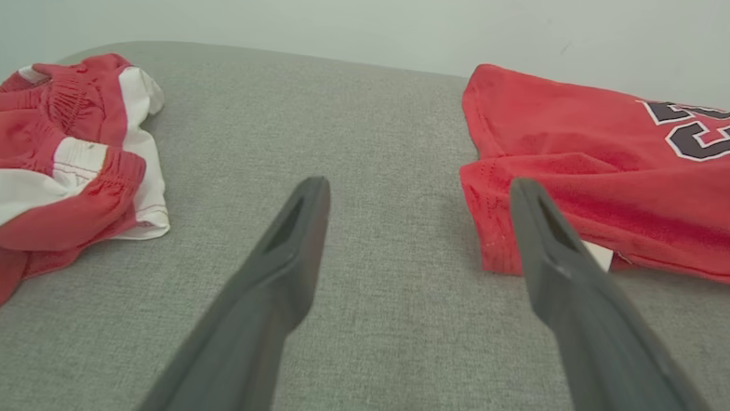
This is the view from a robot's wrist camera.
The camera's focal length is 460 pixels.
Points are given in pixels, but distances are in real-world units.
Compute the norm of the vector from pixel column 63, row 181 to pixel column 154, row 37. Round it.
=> 51cm
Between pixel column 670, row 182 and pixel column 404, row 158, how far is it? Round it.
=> 16cm
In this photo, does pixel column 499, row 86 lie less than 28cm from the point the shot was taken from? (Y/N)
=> N
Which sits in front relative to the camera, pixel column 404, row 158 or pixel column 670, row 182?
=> Pixel column 670, row 182
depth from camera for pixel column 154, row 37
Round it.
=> 66cm
